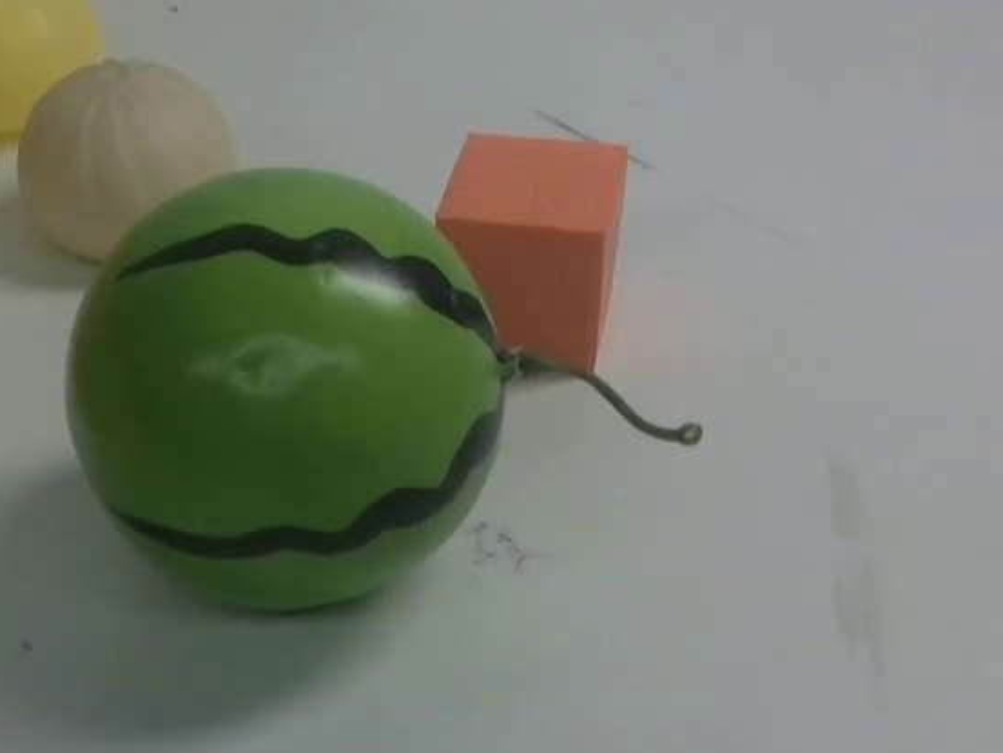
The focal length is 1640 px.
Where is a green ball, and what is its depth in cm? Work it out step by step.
Position in the image: (287, 369)
Opposite edges: (157, 209), (414, 565)
Apparent size = sqrt((414 - 157)**2 + (565 - 209)**2) = 439 px
Real size ~ 7.1 cm
Distance from the camera = focal length * real size / apparent size = 1640 * 7.1 / 439 = 26.5 cm
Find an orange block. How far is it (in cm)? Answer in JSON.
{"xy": [528, 215], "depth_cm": 31.8}
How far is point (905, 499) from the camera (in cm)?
30.6
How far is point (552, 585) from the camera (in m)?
0.297
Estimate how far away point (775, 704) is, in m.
0.274
